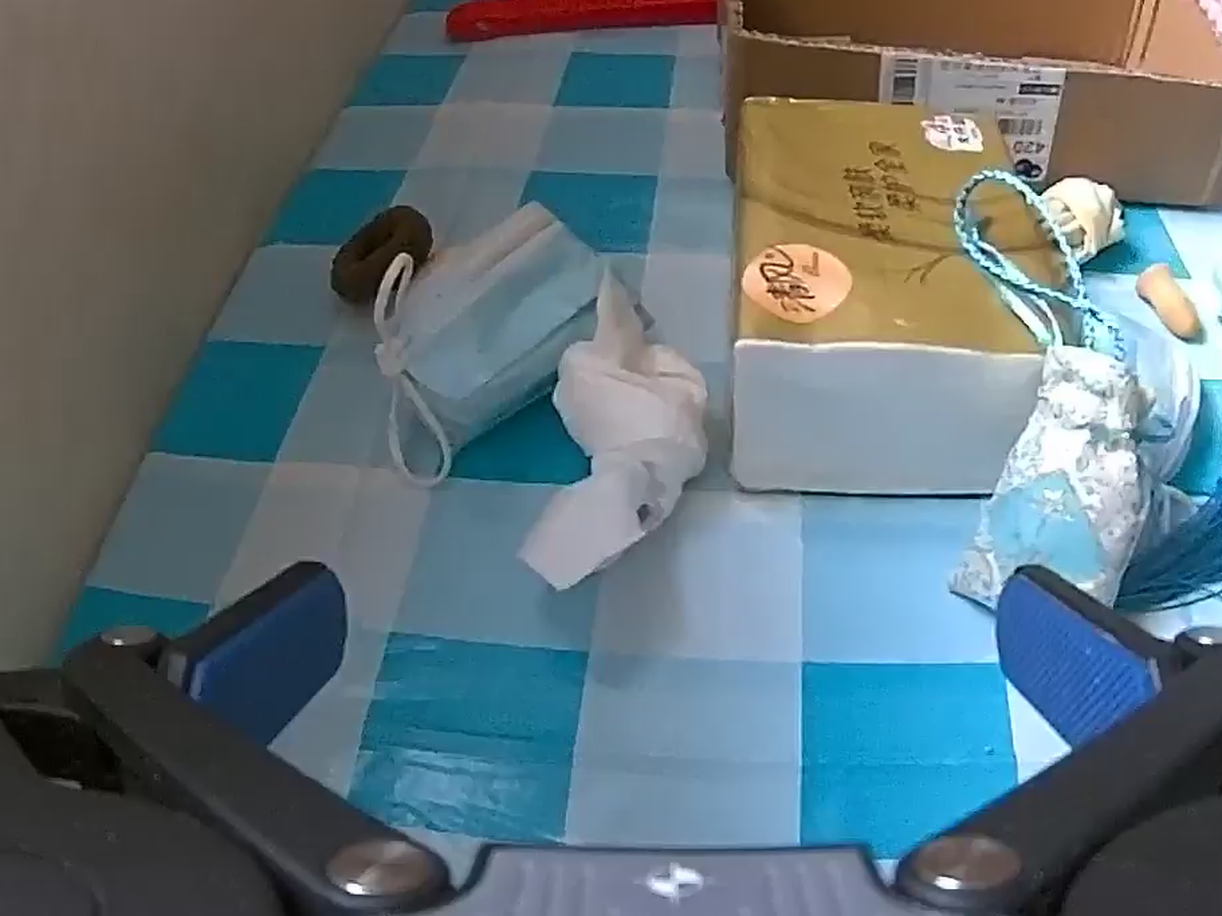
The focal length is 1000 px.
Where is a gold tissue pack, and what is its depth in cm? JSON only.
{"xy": [872, 295], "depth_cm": 27.0}
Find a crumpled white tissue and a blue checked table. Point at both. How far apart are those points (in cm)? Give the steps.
Crumpled white tissue: at (623, 443), depth ~ 28.0 cm
Blue checked table: at (468, 724), depth ~ 24.1 cm
Offset across the image ~ 8.0 cm
Depth offset = 28.0 - 24.1 = 3.9 cm
Distance = sqrt(offset across the image**2 + depth offset**2) = sqrt(8.0**2 + 3.9**2) = 8.9 cm
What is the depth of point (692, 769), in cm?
23.2
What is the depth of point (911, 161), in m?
0.318
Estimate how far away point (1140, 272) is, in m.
0.356
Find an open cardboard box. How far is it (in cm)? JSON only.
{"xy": [979, 67], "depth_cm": 36.7}
